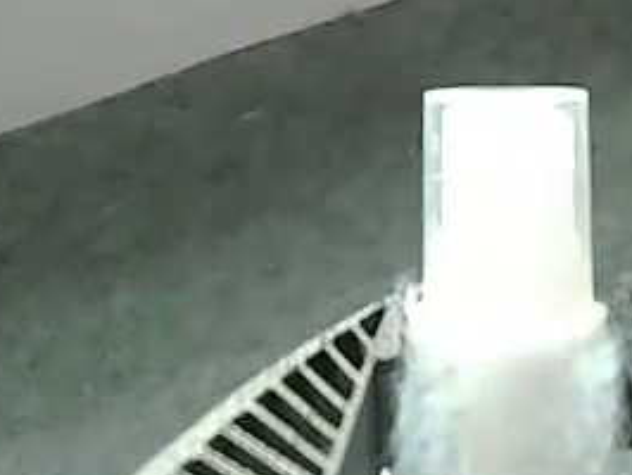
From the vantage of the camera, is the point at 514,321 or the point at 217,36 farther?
the point at 217,36

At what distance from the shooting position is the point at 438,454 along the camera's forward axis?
0.121 meters

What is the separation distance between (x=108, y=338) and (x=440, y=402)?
35.7 cm

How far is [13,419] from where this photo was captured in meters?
0.448

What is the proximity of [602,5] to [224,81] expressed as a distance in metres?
0.195

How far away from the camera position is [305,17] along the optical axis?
54.7cm

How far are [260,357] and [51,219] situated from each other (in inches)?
4.89

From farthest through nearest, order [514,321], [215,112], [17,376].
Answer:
[215,112]
[17,376]
[514,321]

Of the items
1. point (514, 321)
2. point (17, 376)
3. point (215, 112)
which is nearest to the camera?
point (514, 321)

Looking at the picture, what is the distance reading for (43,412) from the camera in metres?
0.448

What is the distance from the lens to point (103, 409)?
444mm

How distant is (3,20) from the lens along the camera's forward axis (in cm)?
48.3

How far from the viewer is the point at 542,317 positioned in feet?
0.389

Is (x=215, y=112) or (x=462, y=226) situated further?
(x=215, y=112)

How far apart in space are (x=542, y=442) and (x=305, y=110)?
0.410 meters

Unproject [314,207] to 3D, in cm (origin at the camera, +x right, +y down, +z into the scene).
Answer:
(-0.1, -1.3, 48.5)

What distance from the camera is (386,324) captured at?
131 millimetres

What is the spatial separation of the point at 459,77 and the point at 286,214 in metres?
0.111

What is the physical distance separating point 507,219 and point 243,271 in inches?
13.95

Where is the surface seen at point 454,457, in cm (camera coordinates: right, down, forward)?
(1.6, 2.4, 12.0)

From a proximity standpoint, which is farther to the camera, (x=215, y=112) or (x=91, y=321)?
(x=215, y=112)

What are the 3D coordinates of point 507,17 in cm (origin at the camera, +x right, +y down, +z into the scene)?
(9.7, -11.2, 53.3)

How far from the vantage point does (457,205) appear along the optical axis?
12.3 centimetres
